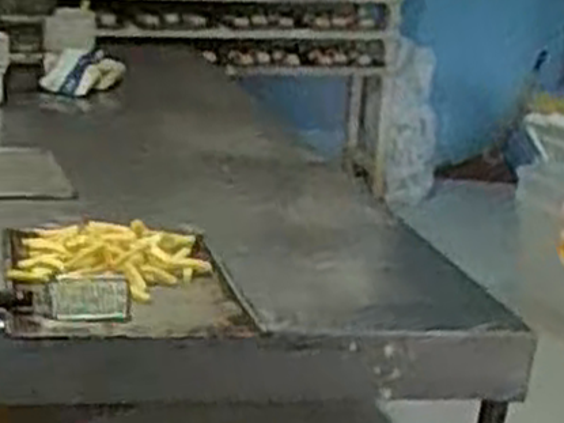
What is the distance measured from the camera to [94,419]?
2.464 meters

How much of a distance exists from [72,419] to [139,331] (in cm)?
114.7

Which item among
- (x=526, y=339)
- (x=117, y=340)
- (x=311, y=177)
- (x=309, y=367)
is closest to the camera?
(x=117, y=340)

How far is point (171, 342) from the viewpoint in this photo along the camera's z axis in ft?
4.459

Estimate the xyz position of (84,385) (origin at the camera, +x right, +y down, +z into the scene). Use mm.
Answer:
(-251, 222, 1373)

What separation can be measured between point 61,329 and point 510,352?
0.664m

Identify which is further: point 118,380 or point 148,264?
point 148,264

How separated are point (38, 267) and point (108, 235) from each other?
0.113 meters

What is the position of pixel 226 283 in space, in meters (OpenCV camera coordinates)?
(-0.083, 0.108, 1.630)

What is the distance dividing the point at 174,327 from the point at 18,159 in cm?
112.3

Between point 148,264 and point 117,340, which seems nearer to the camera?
point 117,340

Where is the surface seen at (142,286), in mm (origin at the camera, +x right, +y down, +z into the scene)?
(-205, 110, 1586)

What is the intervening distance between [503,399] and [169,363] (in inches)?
22.22

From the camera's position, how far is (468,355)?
1602 mm

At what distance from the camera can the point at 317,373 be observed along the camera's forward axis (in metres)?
1.498

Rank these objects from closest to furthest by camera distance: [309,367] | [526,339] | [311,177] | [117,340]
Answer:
1. [117,340]
2. [309,367]
3. [526,339]
4. [311,177]

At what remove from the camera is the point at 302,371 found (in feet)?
4.851

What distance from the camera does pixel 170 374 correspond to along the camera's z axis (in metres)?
1.379

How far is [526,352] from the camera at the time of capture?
5.408 feet

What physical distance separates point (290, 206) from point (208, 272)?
0.687m

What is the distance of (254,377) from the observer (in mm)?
1412

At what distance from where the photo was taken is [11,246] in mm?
1664
